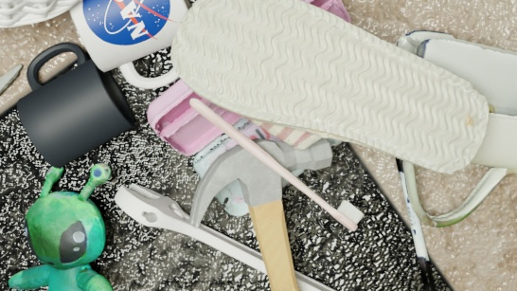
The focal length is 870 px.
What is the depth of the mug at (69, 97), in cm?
77.6
